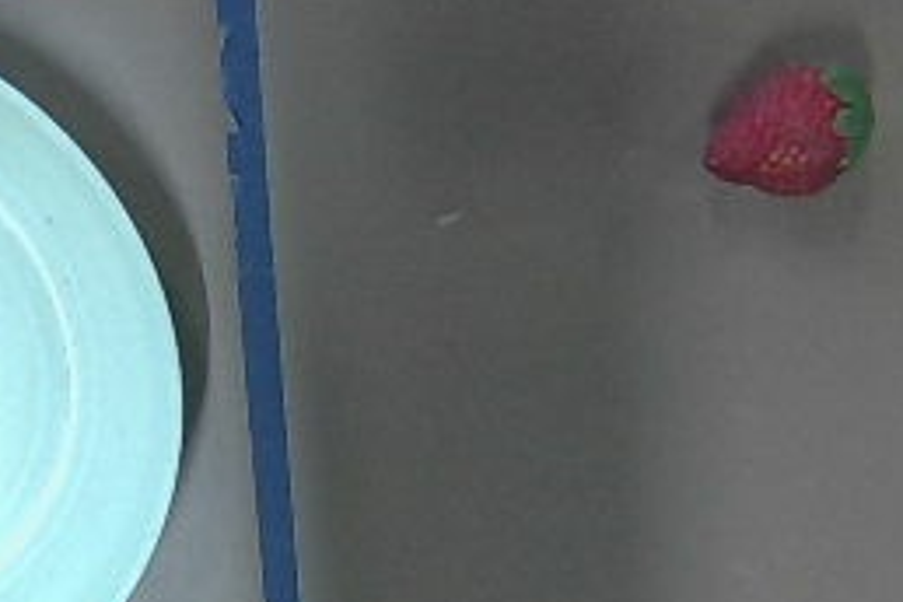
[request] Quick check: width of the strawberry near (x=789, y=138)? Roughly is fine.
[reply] 3 centimeters
